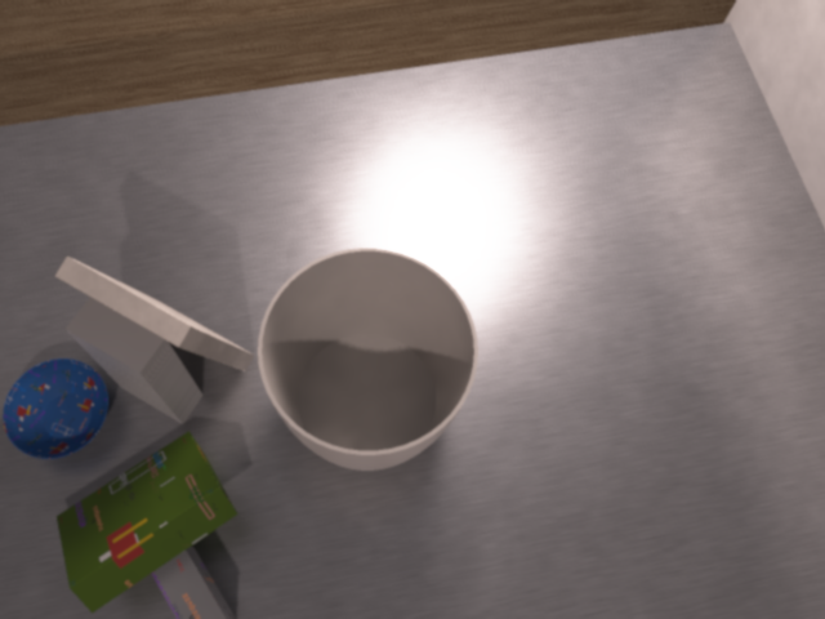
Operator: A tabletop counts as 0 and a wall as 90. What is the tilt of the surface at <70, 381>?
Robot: Approx. 47 degrees.
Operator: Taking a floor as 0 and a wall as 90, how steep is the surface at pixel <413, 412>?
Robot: Approx. 0 degrees.
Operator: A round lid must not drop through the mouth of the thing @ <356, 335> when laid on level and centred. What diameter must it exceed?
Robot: Approx. 217 mm.
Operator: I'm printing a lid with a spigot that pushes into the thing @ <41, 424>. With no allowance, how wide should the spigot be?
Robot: Approx. 120 mm.
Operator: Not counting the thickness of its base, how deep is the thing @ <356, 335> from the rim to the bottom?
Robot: Approx. 191 mm.
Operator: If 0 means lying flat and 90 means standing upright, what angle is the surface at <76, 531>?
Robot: Approx. 41 degrees.
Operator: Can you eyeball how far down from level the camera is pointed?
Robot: Approx. 67 degrees.
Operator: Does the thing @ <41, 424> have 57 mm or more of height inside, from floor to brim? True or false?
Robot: False.
